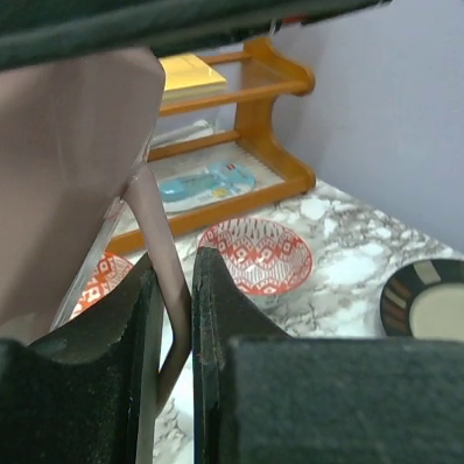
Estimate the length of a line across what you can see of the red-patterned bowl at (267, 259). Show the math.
Real size: about 10.3 cm
Opposite edges: (230, 220), (294, 288)
Size in the image = sqrt((294 - 230)^2 + (288 - 220)^2) = 93 px
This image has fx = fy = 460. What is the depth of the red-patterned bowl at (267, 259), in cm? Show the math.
Depth = focal length * real size / size in the image = 460 * 10.3 / 93 = 50.9 cm
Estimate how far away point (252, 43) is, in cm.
67.8
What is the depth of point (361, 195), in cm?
72.2
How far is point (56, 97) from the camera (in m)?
0.087
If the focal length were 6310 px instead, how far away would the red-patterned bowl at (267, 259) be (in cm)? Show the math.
Depth = focal length * real size / size in the image = 6310 * 10.3 / 93 = 698.8 cm
